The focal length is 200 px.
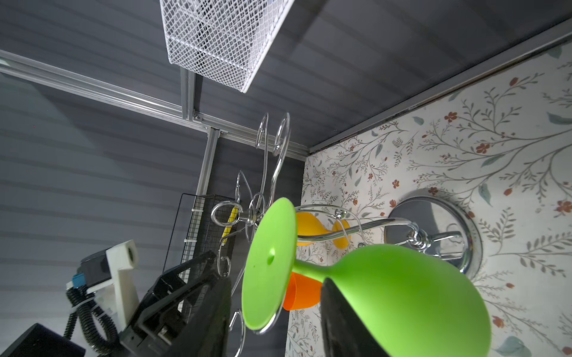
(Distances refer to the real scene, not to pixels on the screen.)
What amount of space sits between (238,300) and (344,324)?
730mm

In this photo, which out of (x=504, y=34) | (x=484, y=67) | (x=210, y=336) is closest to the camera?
(x=210, y=336)

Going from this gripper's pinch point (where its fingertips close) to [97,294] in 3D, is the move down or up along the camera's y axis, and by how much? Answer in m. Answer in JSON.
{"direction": "down", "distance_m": 0.079}

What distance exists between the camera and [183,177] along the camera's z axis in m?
0.665

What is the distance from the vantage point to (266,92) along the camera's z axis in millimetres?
519

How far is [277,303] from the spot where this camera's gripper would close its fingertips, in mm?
17

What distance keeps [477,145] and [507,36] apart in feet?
0.516

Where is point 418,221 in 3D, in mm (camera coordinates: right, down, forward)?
(252, 78, 352)

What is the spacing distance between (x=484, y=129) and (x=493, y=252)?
0.557 ft

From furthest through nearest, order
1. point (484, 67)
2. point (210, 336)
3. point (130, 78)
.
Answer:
point (130, 78) > point (484, 67) > point (210, 336)

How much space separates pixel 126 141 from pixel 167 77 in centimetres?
24.5

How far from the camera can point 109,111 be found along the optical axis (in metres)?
0.606

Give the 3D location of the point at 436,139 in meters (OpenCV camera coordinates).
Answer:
(0.298, -0.060, 0.370)

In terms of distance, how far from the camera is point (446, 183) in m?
0.341

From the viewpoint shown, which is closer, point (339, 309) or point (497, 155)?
point (339, 309)

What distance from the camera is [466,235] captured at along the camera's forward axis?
0.941ft

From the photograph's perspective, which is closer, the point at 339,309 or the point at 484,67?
the point at 339,309

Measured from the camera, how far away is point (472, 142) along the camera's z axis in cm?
31.9

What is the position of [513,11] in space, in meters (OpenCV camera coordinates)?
(0.322, -0.206, 0.271)

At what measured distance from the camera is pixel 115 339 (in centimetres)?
22.3

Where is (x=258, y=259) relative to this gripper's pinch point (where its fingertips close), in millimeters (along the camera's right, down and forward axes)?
(-13, 12, 62)

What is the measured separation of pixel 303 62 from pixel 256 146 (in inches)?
15.73

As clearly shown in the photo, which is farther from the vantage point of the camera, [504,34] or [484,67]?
[484,67]

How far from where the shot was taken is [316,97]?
51.4 centimetres

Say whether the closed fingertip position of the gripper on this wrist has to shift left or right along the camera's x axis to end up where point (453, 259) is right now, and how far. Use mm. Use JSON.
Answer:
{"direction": "right", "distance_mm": 264}

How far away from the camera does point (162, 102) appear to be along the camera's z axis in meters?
0.642

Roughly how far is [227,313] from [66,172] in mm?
728
